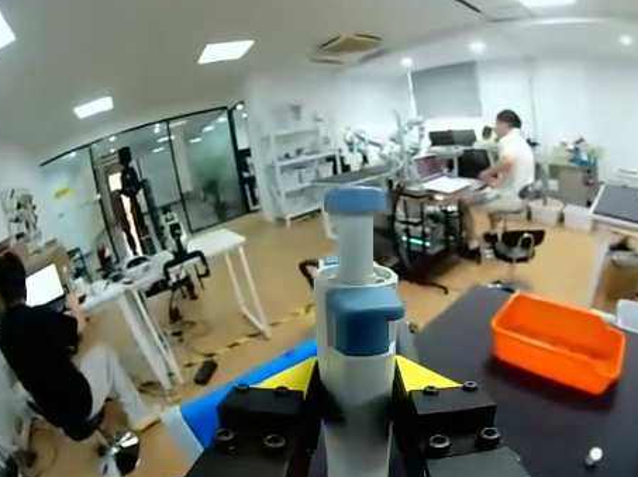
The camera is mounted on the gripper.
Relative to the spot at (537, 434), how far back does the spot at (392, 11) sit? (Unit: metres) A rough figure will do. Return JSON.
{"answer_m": 2.2}
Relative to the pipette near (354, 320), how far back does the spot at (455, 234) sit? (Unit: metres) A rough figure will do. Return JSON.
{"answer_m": 2.6}
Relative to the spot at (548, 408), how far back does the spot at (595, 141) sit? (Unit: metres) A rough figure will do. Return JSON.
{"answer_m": 2.6}
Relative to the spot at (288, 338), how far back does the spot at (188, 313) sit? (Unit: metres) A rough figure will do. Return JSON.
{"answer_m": 0.6}
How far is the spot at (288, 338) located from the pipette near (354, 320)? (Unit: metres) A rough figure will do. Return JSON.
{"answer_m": 2.0}
